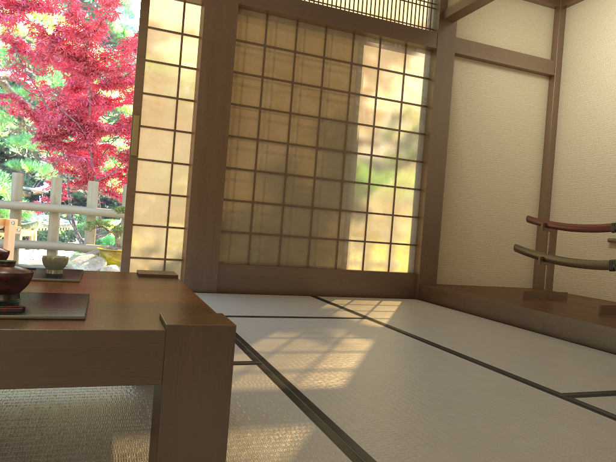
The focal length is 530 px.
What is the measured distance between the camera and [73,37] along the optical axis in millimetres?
5992

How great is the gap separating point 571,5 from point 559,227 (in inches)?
97.8

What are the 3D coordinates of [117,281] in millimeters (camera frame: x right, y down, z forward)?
(-577, 152, 1617)

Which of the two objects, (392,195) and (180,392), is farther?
(392,195)

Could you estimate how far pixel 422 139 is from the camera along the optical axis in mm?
4800

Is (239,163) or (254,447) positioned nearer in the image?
(254,447)

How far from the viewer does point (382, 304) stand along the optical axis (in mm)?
4143

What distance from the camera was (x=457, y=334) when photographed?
3.10 meters

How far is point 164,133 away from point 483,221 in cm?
299

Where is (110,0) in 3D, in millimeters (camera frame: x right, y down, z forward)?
(-1995, -2330, 5387)

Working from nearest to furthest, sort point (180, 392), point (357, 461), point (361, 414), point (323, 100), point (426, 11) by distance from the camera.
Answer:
point (180, 392)
point (357, 461)
point (361, 414)
point (323, 100)
point (426, 11)

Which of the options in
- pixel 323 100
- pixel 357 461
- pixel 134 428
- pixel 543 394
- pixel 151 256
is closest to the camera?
pixel 357 461

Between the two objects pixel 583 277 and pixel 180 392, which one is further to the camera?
pixel 583 277

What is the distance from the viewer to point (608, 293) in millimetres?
4564

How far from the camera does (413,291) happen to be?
15.6 feet

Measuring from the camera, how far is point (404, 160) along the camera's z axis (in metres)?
4.73

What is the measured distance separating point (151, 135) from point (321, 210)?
4.84 ft

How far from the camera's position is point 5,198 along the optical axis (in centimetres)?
902

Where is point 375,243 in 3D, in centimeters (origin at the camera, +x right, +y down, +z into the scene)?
(59, 11, 466)

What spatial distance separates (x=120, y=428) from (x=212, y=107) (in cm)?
304

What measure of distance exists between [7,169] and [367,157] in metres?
7.14

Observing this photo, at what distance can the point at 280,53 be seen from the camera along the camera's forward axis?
14.1 feet

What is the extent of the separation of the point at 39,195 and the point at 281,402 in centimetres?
899
